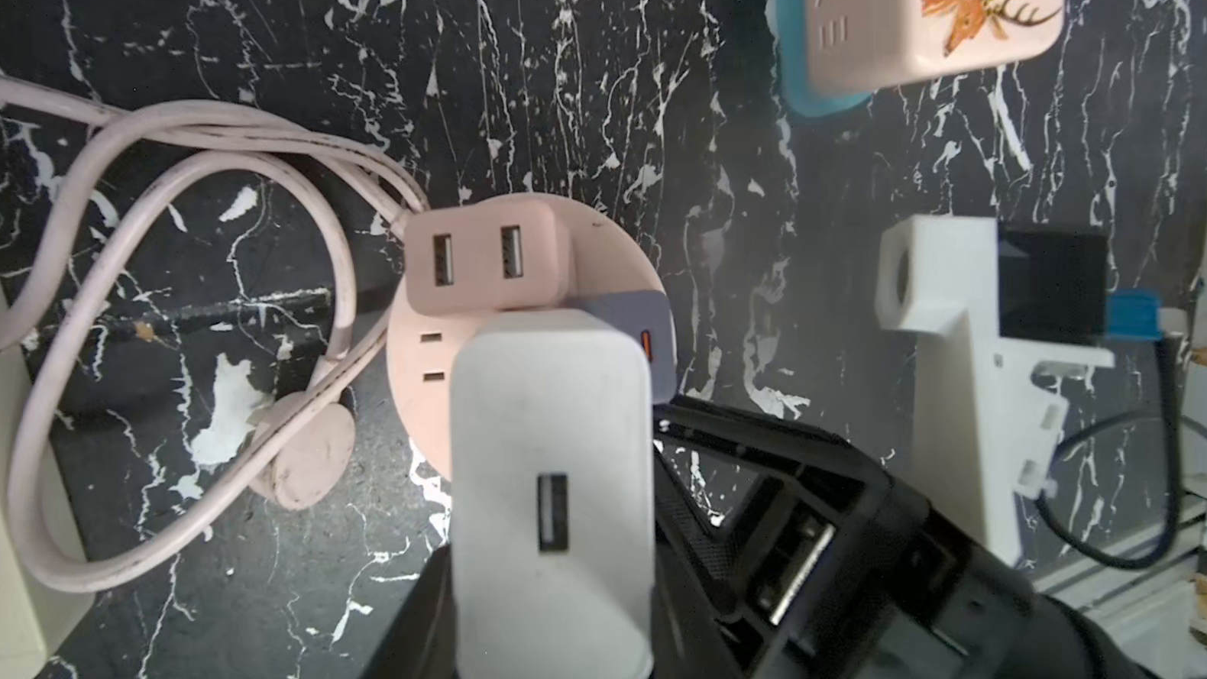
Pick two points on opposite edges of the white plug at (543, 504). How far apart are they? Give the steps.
Physical size: about 3.2 cm
Opposite edges: (456, 505), (652, 504)
Size in the image = sqrt((652 - 456)^2 + (505 - 504)^2) = 196 px
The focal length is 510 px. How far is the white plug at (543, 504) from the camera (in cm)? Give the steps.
Distance = focal length * physical size / size in the image = 510 * 3.2 / 196 = 8.3 cm
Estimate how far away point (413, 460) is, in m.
0.215
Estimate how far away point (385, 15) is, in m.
0.187
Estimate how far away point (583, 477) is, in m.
0.082
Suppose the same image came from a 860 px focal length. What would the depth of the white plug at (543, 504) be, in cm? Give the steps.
Distance = focal length * physical size / size in the image = 860 * 3.2 / 196 = 14.0 cm
